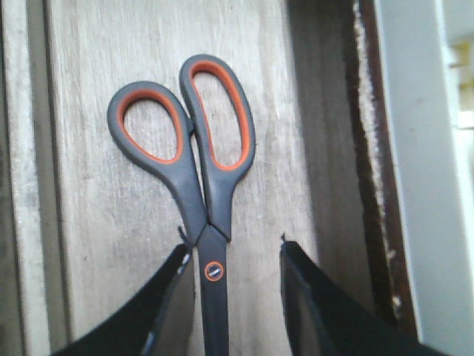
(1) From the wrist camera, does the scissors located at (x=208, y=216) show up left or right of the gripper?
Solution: left
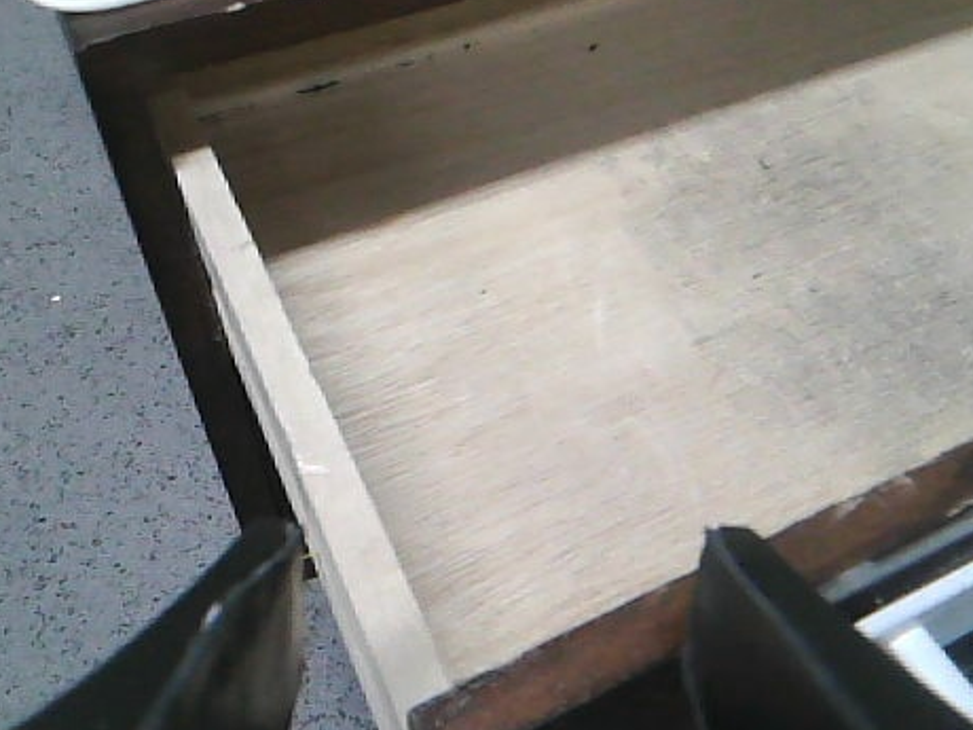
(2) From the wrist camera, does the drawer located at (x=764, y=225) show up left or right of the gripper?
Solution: right
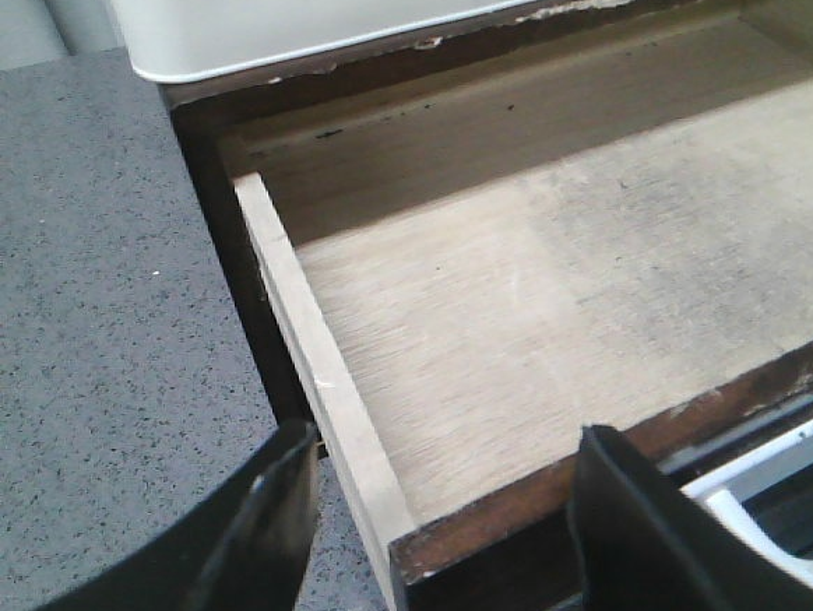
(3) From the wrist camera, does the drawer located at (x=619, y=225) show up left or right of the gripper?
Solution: right
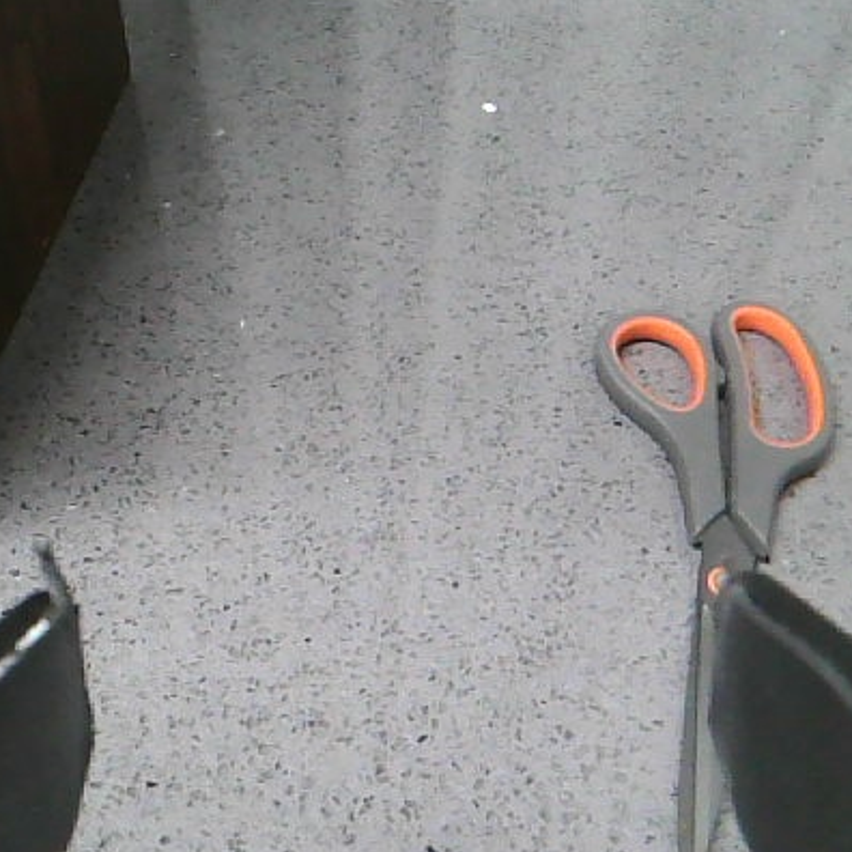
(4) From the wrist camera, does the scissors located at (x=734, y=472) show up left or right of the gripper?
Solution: right
